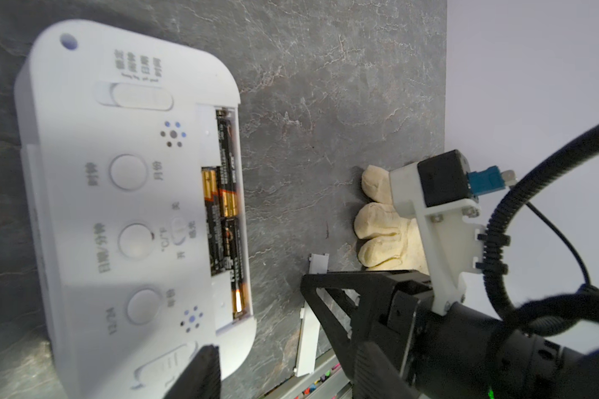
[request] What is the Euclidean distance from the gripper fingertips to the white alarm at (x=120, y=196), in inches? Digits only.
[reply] 2.9
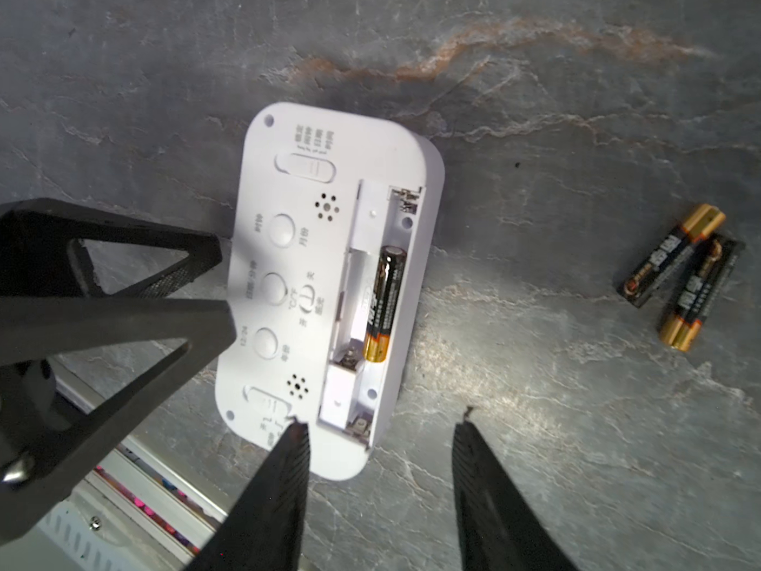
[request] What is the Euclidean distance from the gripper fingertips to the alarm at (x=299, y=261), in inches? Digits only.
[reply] 2.8
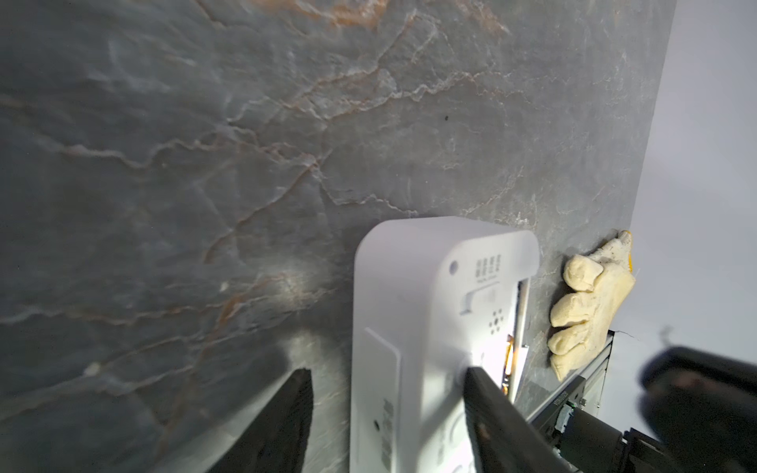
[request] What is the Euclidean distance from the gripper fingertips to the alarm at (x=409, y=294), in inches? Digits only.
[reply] 1.5
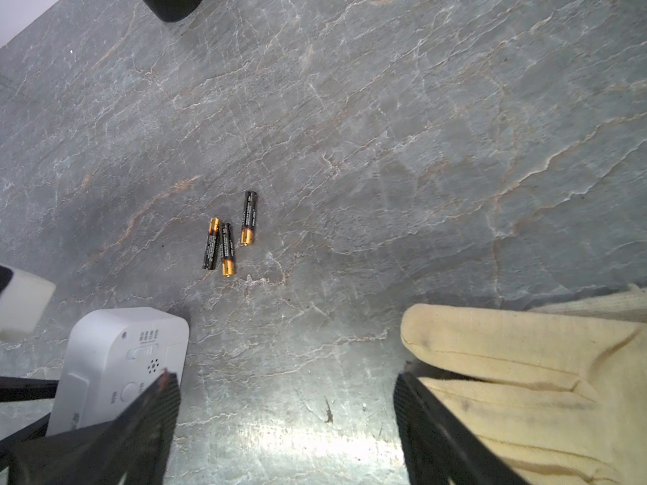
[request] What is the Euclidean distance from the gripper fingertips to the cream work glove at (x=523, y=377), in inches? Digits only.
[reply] 5.3
